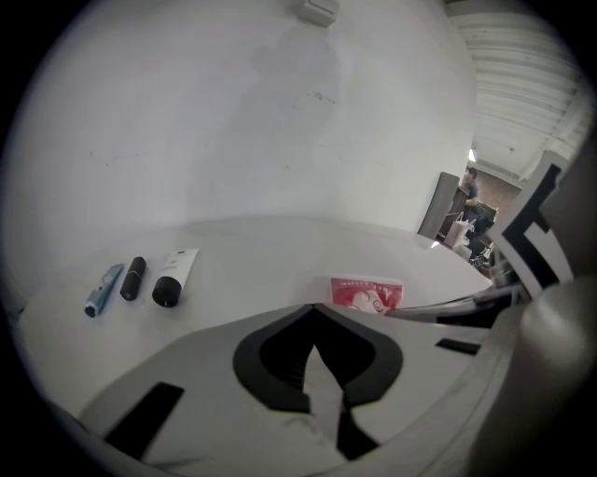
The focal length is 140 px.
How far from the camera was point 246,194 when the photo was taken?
311mm

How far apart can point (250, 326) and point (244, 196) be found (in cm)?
30.4

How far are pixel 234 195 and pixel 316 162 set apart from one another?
0.727ft

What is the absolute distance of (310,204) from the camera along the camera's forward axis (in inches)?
15.55

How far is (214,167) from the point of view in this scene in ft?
0.82

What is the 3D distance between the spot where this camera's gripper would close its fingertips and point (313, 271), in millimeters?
103

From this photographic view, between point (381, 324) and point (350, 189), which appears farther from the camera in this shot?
point (350, 189)

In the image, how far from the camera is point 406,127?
1.288 ft

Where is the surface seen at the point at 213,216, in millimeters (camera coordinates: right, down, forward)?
(-220, -46, 298)

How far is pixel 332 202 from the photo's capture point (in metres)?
0.42

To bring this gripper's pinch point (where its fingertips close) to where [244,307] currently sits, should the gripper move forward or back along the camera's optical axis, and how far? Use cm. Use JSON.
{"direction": "forward", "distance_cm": 3.7}

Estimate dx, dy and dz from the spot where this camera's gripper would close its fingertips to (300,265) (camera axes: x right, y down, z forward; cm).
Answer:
(-1.5, -0.5, 11.0)

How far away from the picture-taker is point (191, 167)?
0.751 feet

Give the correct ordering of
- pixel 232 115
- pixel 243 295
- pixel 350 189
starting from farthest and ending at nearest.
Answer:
pixel 350 189 → pixel 232 115 → pixel 243 295

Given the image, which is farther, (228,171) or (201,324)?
(228,171)

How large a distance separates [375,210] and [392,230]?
0.581ft

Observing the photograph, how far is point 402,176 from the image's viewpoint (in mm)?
515

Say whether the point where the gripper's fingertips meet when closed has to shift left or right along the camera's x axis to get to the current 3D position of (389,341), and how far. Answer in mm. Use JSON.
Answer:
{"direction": "right", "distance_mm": 31}

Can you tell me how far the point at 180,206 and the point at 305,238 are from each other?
0.962ft

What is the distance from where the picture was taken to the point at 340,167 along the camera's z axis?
1.234 ft

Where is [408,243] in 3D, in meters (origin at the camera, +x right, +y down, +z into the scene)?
(0.270, 0.021, 0.323)

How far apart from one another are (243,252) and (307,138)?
0.984 feet

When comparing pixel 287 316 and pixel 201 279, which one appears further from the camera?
pixel 201 279

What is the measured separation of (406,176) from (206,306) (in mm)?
779

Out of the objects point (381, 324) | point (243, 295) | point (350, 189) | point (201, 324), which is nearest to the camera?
point (381, 324)

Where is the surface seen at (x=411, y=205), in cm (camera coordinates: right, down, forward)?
(58.5, -16.8, 65.8)

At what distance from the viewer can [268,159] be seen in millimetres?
294
